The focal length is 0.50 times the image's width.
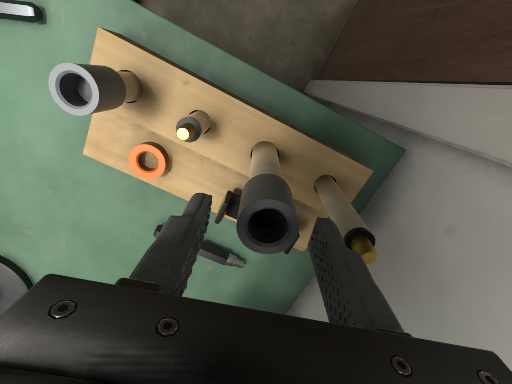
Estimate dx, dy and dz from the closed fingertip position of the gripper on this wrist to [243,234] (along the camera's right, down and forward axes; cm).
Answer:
(-1.0, 0.5, -1.5)

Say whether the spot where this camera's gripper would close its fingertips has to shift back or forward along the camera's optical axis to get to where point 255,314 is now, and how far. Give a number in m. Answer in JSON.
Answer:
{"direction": "back", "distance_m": 0.090}

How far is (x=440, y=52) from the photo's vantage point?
1.053 feet

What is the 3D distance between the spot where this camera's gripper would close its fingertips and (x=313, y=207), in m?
0.145

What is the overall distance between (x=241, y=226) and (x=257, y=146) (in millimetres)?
133

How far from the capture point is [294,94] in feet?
0.899

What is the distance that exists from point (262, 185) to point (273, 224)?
0.026 m

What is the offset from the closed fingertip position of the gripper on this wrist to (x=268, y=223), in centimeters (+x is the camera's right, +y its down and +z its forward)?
(0.4, 0.2, 0.5)

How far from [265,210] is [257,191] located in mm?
18

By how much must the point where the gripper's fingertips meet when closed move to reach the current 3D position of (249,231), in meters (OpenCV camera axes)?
(-0.007, 0.004, -0.012)

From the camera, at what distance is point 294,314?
14.68 inches

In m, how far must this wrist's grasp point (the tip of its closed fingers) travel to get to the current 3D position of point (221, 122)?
0.134

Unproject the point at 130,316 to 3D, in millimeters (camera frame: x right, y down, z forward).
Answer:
(-26, 25, 54)

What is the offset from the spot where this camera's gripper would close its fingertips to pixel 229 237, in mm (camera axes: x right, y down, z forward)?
(-37, 42, 192)

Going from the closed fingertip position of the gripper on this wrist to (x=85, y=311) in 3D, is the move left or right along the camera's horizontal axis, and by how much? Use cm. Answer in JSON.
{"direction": "left", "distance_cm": 3.7}

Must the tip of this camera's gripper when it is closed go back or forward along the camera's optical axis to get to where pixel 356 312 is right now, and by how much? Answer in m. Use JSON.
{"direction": "back", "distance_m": 0.063}

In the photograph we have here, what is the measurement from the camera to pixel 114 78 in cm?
19.4

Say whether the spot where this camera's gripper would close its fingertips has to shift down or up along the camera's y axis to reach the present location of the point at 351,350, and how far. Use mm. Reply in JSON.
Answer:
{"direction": "down", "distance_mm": 18}

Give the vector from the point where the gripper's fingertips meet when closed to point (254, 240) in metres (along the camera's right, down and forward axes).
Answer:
(-0.004, 0.009, -0.012)

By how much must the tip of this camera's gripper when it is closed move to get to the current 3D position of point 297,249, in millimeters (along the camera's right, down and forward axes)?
(51, 59, 197)
